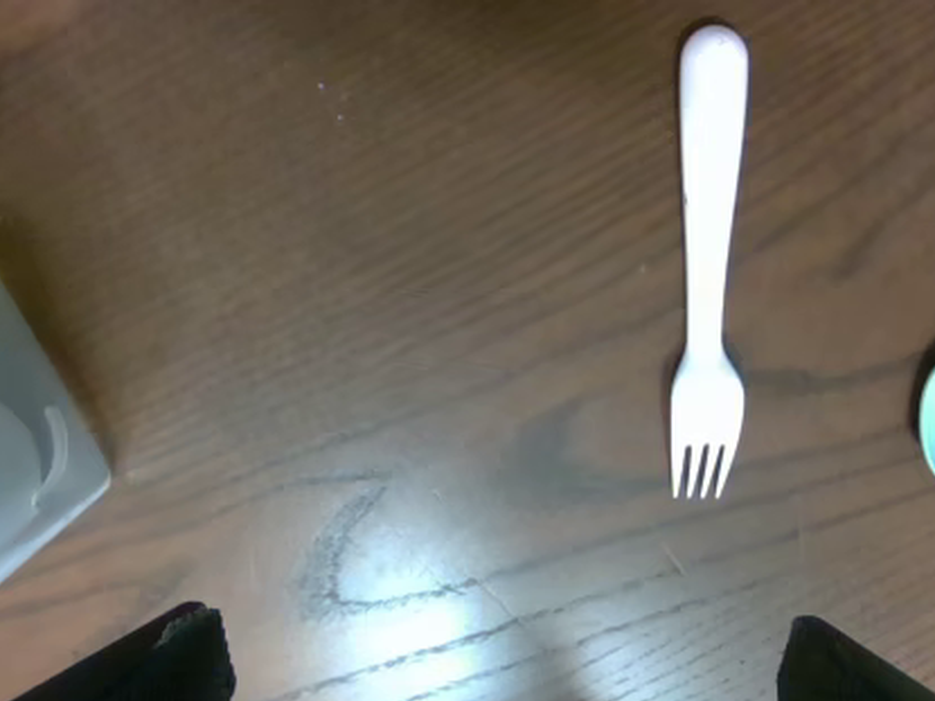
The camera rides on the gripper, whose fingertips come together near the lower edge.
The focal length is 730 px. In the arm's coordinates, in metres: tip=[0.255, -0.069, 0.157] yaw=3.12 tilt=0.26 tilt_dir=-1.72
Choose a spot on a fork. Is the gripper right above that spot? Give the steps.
Fork: pixel (708, 393)
Where the gripper would land: (480, 418)
Error right in the image ≈ 0.079 m
Error up in the image ≈ 0.011 m
Image right, in the arm's axes = (cos(yaw), sin(yaw)) = (cos(3.12), sin(3.12)) = (-1.000, 0.022)
Image up, in the arm's axes = (-sin(yaw), cos(yaw)) = (-0.022, -1.000)
Move = error right × image right + error up × image up = 0.079 × (-1.000, 0.022) + 0.011 × (-0.022, -1.000) = (-0.079, -0.009) m
Target = tip + move = (0.255, -0.069) + (-0.079, -0.009) = (0.176, -0.078) m
Length of the move = √((-0.079)² + (-0.009)²) = 0.080 m
Lined up (within 0.02 m)? 0.080 ≥ 0.02, so no
